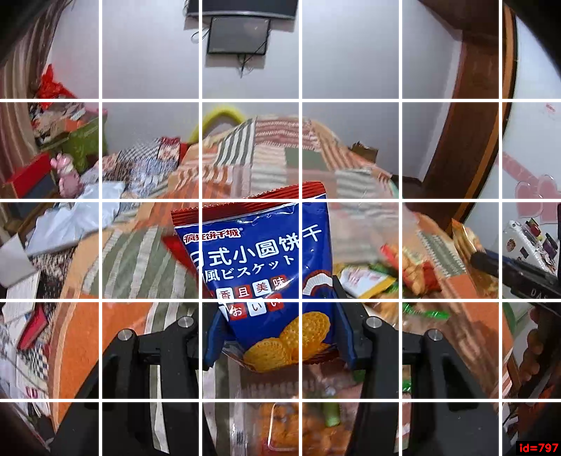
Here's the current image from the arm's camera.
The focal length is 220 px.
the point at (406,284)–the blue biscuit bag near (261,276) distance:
8 inches
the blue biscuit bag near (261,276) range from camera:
4 inches
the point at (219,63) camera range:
44 inches
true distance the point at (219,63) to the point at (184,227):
62 inches
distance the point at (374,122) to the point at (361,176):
59 inches
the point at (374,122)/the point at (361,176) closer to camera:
the point at (361,176)
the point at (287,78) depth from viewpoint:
51 inches
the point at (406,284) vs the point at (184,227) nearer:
the point at (184,227)
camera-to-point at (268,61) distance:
47 inches
